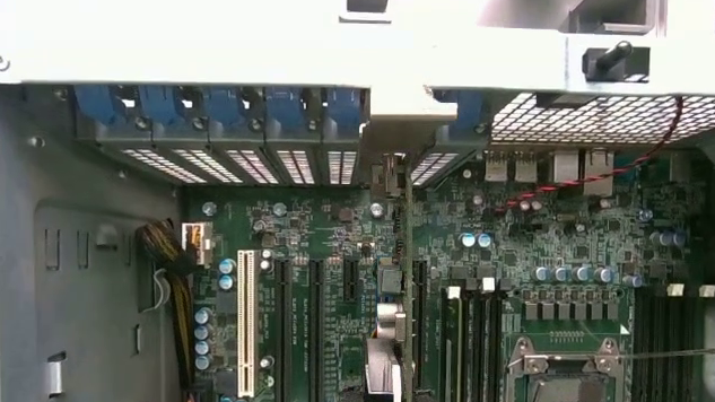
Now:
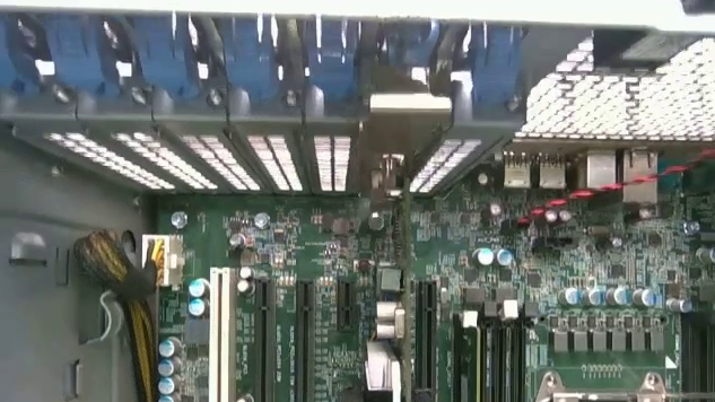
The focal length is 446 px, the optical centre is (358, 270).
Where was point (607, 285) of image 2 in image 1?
[572, 264]
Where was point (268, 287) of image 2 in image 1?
[285, 266]
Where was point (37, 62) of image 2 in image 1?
[124, 101]
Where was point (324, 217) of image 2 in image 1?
[332, 206]
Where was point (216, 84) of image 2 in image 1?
[255, 114]
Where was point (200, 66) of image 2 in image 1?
[245, 103]
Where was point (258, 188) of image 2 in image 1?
[276, 182]
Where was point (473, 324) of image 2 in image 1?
[457, 296]
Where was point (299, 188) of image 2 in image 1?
[312, 182]
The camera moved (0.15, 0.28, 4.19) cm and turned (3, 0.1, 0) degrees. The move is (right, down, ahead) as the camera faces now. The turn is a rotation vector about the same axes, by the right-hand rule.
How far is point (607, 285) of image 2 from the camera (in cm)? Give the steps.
Match in image 1: (572, 264)
Lens distortion: small
Corrected for the turn = (572, 264) rotated by (-3, -0.1, 0) degrees = (571, 287)
Shift in x = 571 - 607 = -36 px
Pixels from centre = 571 - 358 = 213 px
Depth = (focal length * move right - pixels from centre * move ahead) / shift = (446 * 0.15 - 213 * 4.19) / (-36) = (66.9 - 892.47) / (-36) = -825.57 / (-36) = 22.9 cm
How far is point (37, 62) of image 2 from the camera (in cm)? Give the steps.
Match in image 1: (124, 101)
Lens distortion: small
Corrected for the turn = (124, 101) rotated by (-3, -0.1, 0) degrees = (127, 127)
Shift in x = 127 - 37 = 90 px
Pixels from centre = 127 - 358 = -231 px
Depth = (focal length * move right - pixels from centre * move ahead) / shift = (446 * 0.15 - (-231) * 4.19) / 90 = (66.9 - (-967.89)) / 90 = 1034.79 / 90 = 11.5 cm
